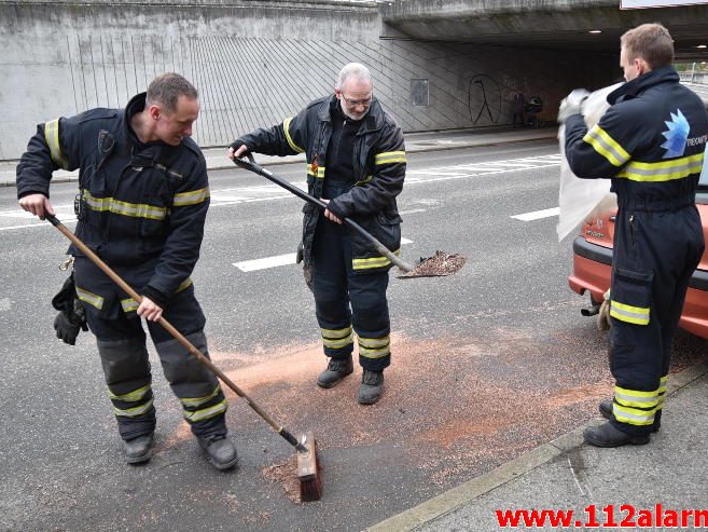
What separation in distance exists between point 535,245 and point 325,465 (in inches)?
182

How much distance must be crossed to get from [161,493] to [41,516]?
0.50m

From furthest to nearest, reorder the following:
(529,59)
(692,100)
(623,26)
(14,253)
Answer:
1. (529,59)
2. (623,26)
3. (14,253)
4. (692,100)

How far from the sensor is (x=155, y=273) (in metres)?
2.99

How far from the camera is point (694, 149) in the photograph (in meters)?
2.84

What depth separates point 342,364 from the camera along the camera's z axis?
4089mm

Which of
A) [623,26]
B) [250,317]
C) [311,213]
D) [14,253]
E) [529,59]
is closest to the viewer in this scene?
[311,213]

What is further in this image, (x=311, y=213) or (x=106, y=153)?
(x=311, y=213)

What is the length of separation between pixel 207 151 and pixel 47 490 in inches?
639

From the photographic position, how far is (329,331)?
4.00m

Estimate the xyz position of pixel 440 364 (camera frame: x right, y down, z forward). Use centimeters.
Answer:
(57, 65, 428)

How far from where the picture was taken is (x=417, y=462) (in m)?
3.16

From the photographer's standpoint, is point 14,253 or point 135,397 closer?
point 135,397

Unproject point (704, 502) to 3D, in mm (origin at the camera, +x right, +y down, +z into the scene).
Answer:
(1440, 970, 2637)

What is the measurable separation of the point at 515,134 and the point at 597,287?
63.1ft

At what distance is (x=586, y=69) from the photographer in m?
28.5

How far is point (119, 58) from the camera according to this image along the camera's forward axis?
1758cm

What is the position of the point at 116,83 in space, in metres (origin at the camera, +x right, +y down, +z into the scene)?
(-6.38, -4.91, 17.68)

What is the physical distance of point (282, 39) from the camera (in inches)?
781

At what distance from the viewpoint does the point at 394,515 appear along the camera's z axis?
275 cm

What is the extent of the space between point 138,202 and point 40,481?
4.66 feet

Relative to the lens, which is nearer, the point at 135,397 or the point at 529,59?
the point at 135,397

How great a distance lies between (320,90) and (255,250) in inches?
579
